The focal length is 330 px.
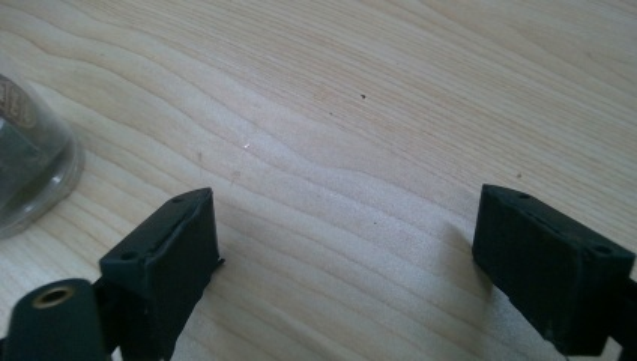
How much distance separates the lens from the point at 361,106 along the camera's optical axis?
0.130 meters

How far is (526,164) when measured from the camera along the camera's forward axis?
0.117 m

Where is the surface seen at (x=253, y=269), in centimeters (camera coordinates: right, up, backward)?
(-2.0, -2.7, -10.0)

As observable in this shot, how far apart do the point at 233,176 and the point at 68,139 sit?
0.061 m

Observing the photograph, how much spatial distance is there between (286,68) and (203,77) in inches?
1.38

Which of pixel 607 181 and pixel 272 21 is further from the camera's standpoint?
pixel 272 21

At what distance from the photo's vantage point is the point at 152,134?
124 mm

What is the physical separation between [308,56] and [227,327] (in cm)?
11.1

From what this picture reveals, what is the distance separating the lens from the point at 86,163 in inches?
4.64

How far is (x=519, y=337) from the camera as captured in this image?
0.299ft

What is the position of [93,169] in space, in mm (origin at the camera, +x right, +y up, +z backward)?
(-80, 4, -116)

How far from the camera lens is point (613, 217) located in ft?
0.354

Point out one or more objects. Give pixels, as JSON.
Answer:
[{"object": "glass", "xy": [30, 151]}]

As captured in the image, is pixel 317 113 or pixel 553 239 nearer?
pixel 553 239

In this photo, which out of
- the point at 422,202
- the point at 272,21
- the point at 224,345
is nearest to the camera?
the point at 224,345

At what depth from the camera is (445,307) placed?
9.5 cm

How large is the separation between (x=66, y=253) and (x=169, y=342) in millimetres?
64

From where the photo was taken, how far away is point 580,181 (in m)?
0.114
